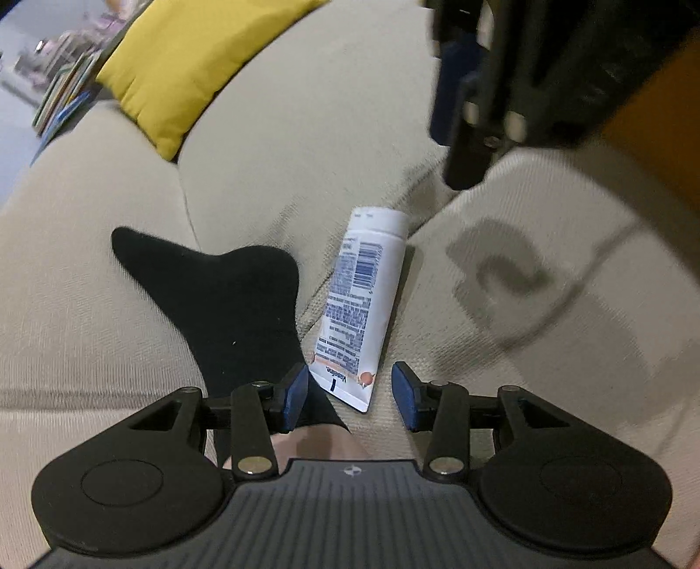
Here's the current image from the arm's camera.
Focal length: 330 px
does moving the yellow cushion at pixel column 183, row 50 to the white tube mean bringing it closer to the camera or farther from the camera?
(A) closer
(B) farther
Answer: A
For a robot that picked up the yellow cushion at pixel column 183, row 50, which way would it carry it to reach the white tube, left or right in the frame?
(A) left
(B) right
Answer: B
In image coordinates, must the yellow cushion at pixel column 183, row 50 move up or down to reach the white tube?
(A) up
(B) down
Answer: B
